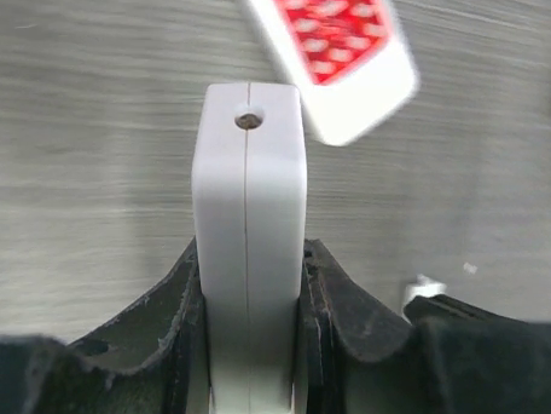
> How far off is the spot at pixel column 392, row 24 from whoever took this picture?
Roughly 8.7in.
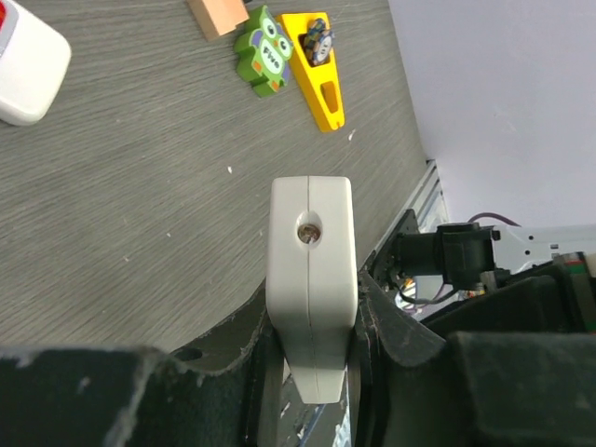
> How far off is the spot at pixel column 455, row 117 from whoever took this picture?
Roughly 29.5in.
